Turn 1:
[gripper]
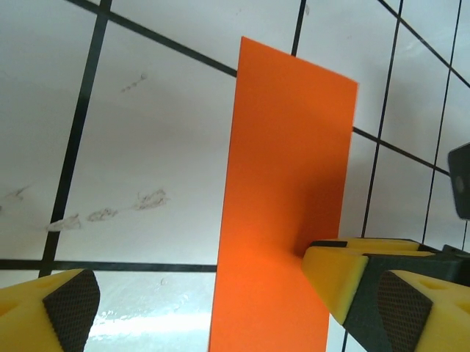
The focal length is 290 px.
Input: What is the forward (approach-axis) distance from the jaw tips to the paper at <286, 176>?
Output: Roughly 3.4 inches
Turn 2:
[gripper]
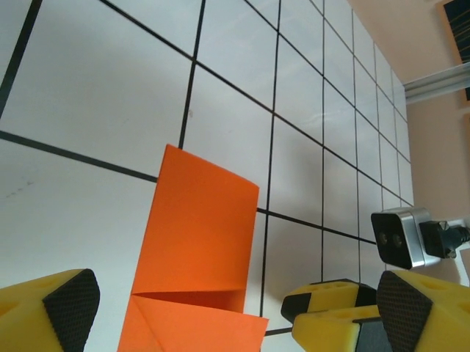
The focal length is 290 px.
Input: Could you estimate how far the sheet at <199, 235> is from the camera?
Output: Roughly 8.0 inches
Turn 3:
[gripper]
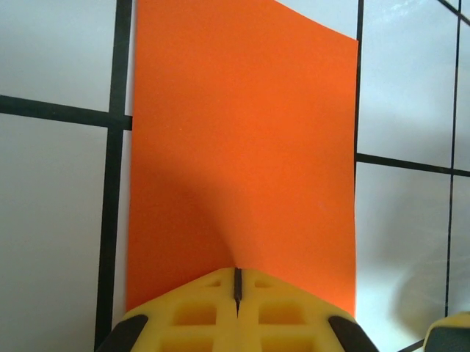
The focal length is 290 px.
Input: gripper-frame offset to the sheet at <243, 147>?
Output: Right: 0.1 inches, then up: 1.5 inches, then forward: 0.9 inches
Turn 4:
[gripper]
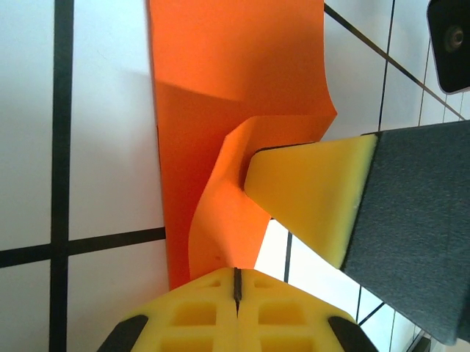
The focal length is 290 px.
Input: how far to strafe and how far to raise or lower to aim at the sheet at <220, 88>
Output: Left: 0.2 inches, then up: 2.2 inches
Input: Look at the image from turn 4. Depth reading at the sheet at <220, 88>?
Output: Roughly 4.0 inches
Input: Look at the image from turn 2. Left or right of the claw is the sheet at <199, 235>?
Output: Left
